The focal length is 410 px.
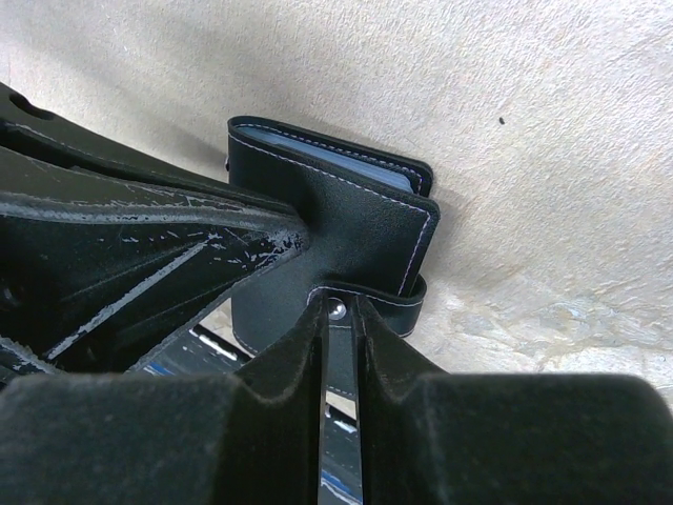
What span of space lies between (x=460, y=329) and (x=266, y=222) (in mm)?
89

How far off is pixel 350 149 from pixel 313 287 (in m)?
0.054

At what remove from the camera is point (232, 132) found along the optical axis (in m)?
0.141

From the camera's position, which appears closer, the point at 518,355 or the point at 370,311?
the point at 370,311

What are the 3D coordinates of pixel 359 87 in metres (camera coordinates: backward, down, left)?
(-0.129, -0.053, -0.005)

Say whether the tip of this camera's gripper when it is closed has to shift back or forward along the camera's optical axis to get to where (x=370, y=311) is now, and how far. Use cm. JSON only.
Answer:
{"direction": "back", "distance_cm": 2.8}

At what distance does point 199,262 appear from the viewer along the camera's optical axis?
4.77 inches

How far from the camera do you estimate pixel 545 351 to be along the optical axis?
15.3 cm

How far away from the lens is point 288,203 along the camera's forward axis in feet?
0.469

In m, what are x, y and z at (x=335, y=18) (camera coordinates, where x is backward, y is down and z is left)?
(-0.120, -0.070, 0.002)

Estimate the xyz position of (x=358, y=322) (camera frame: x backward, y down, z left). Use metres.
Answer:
(-0.116, 0.018, -0.004)

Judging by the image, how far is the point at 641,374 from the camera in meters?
0.141

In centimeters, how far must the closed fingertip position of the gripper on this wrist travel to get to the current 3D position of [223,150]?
7.6

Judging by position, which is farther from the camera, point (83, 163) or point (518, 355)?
point (518, 355)

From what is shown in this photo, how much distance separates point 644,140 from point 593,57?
25 millimetres

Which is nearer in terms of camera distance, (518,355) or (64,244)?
(64,244)

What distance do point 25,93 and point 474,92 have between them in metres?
0.208

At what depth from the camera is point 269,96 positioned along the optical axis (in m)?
0.143

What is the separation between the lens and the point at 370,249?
5.55 inches

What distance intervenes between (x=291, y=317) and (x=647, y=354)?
13.0cm

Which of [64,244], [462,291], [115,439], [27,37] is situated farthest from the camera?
[27,37]

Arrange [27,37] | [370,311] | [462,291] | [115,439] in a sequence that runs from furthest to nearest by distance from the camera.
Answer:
[27,37] → [462,291] → [370,311] → [115,439]

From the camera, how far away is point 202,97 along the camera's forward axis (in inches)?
6.09

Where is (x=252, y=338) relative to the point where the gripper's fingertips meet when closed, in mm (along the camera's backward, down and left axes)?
(-42, 21, 41)

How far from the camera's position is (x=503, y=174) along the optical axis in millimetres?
125

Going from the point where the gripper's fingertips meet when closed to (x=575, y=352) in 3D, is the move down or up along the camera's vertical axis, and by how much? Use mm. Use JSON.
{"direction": "down", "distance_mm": 18}

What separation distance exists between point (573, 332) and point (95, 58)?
0.213 m
